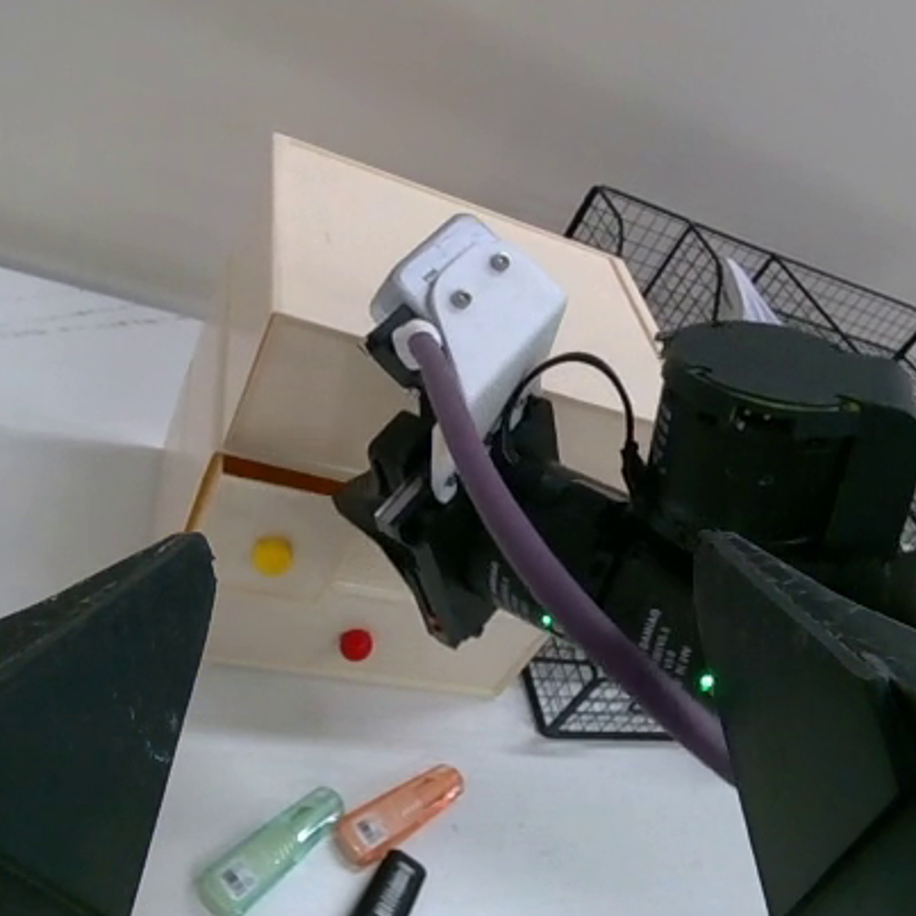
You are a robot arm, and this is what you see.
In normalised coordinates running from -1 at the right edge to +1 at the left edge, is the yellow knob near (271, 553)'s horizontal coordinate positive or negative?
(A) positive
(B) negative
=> (A)
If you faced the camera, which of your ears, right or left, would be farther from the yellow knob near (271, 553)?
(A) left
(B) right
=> (A)
